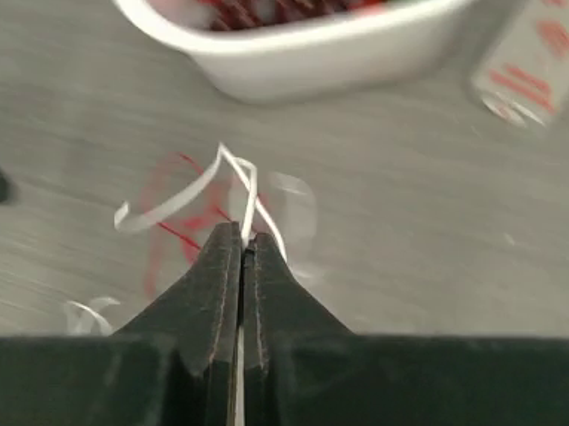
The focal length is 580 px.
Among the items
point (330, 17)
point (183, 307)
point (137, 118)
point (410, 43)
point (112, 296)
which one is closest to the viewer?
point (183, 307)

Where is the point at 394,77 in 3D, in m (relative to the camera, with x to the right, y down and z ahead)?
(0.091, -0.113, 0.484)

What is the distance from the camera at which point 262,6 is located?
0.43 meters

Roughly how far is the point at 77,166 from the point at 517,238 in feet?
1.23

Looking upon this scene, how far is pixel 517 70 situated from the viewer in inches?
18.08

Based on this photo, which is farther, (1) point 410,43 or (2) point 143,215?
(2) point 143,215

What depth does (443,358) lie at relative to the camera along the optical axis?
0.04 m

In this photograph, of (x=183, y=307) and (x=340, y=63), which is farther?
(x=340, y=63)

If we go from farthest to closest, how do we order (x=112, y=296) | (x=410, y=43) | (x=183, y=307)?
(x=112, y=296) → (x=410, y=43) → (x=183, y=307)

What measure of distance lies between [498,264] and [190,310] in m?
0.40

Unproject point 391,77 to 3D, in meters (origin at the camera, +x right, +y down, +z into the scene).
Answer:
(0.089, -0.113, 0.483)

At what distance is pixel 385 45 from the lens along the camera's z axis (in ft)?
1.33

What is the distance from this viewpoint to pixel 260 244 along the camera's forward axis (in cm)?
13.3

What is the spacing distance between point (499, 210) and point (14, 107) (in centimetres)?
44.6

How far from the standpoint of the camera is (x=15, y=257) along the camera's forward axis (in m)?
0.50

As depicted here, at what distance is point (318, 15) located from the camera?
44.3 centimetres

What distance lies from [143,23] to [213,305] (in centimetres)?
32.0

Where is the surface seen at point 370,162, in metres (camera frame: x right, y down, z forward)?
(0.071, -0.042, 0.484)

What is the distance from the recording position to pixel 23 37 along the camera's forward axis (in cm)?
55.9

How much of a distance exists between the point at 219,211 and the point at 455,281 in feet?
0.64

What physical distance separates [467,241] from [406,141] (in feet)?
0.31

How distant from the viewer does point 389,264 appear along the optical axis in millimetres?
462

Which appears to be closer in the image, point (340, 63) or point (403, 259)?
point (340, 63)
